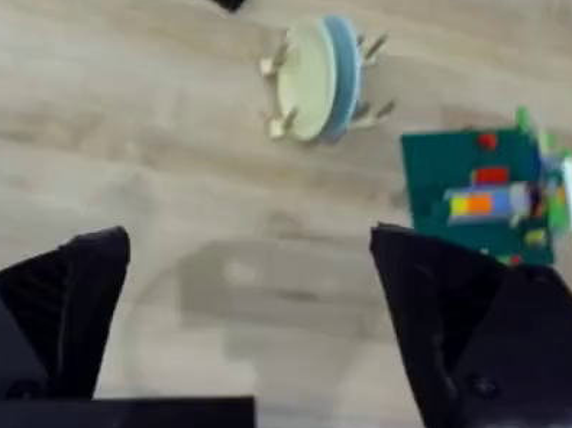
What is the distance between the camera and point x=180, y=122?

53.5 centimetres

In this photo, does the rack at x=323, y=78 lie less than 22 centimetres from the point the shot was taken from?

nope

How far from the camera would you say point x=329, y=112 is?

47.7 centimetres

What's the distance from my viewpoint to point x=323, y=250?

55.5 centimetres

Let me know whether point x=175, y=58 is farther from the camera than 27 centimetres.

yep

